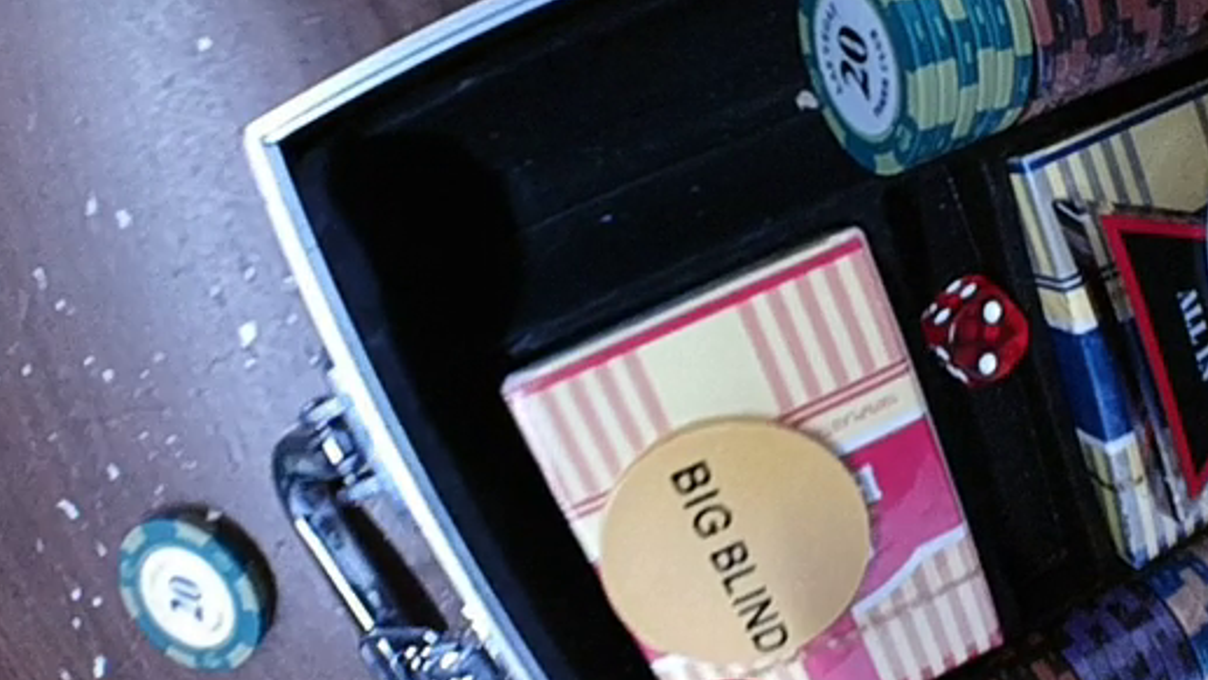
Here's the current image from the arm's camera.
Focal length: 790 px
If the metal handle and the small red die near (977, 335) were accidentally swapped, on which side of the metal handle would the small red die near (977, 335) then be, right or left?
Left
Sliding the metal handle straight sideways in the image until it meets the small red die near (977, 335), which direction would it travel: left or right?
Right
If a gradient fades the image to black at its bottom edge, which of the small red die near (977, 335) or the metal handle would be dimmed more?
The metal handle
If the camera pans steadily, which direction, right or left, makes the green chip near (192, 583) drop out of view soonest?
Right
